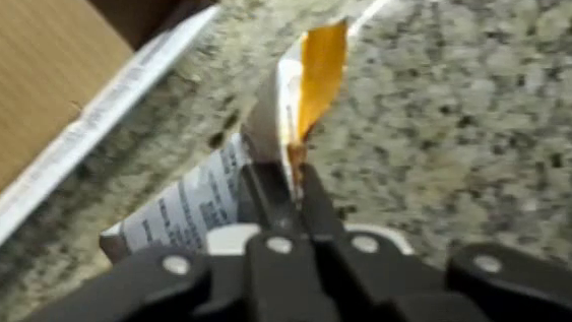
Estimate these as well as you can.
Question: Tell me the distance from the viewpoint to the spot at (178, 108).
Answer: The spot at (178, 108) sits about 394 millimeters away.

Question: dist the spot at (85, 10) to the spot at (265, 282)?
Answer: The distance is about 293 millimeters.

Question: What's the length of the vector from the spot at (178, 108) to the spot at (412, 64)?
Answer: I get 123 millimeters.

